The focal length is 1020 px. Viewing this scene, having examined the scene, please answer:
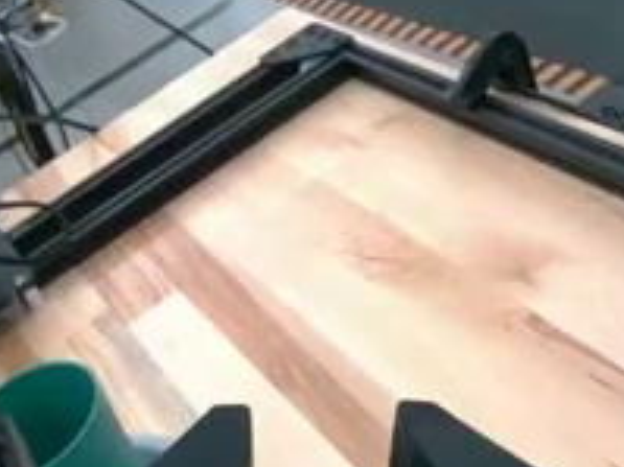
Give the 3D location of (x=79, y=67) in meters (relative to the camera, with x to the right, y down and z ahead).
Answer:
(-0.874, -0.620, 3.768)

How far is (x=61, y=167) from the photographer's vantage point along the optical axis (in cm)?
95.0

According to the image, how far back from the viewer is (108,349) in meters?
0.702

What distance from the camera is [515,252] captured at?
628 mm

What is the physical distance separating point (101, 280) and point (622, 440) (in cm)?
42.4

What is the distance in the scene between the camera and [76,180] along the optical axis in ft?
3.006

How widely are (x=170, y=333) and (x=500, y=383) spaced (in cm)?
24.2

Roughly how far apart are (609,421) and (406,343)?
13.5 cm

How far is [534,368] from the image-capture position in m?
0.548

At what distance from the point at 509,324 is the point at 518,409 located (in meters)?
0.065

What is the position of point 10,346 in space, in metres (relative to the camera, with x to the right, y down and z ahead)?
(-0.228, 0.086, 0.749)

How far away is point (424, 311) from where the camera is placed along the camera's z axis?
0.614m

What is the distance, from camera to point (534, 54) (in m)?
2.814

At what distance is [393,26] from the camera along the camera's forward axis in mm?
3248

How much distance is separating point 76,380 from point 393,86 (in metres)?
0.420

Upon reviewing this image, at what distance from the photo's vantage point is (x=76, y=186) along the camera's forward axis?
0.879 meters

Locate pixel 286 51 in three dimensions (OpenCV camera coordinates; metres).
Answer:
(-0.025, -0.163, 0.925)
